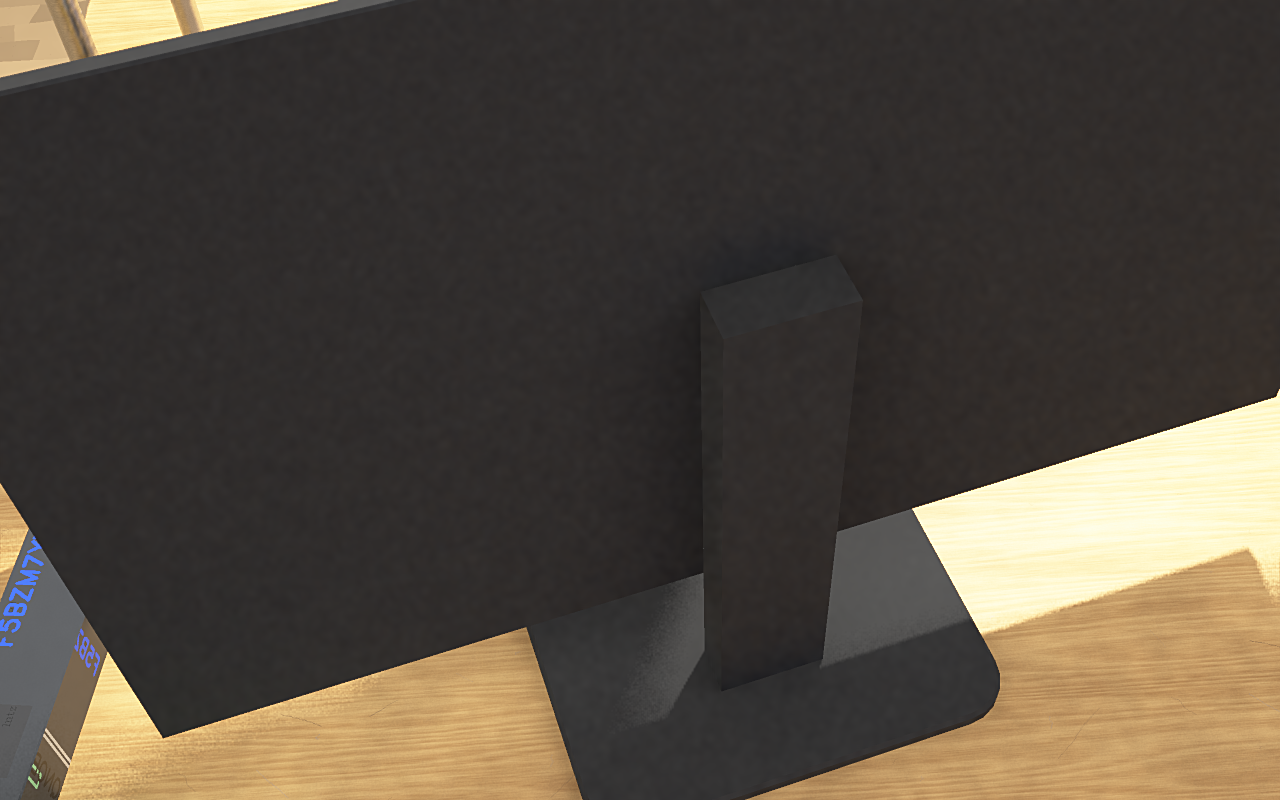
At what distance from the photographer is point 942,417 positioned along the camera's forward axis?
2.238 feet

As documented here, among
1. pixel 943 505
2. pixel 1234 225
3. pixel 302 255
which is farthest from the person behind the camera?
pixel 943 505

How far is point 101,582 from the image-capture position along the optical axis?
1.896ft

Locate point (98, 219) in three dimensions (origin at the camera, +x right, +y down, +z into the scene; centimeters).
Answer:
(-16.2, -5.4, 45.1)

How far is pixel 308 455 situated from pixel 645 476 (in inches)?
5.91

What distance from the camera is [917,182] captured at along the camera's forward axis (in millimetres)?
557

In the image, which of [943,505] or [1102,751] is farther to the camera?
[943,505]

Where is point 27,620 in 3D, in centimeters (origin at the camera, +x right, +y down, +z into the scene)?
(-31.2, 11.2, 76.6)

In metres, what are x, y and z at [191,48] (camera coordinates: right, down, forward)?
(-0.125, -0.098, 0.418)

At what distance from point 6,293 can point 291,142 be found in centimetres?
10.0

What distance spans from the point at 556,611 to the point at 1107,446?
0.287 meters

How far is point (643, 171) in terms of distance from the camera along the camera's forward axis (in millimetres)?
508

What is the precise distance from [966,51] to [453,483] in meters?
0.257

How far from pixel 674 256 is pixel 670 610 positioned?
0.292m

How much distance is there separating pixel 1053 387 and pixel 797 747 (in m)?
0.214

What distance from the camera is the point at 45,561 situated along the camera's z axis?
2.586ft

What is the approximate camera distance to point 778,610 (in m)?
0.712

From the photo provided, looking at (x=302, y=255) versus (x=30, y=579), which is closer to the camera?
(x=302, y=255)

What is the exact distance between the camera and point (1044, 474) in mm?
844

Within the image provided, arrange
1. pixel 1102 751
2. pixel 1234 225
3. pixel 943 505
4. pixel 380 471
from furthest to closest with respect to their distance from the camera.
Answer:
pixel 943 505, pixel 1102 751, pixel 1234 225, pixel 380 471

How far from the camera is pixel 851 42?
49.5 cm

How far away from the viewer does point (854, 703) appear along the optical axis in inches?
29.50
